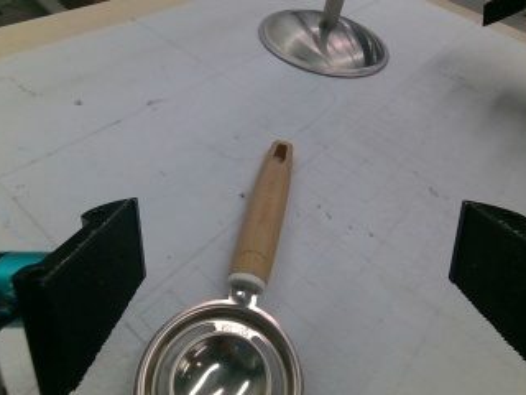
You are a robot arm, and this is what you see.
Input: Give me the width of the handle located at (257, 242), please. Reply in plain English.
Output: Maybe 2.1 centimeters.
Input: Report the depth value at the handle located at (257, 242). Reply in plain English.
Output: 19.5 centimeters, roughly.
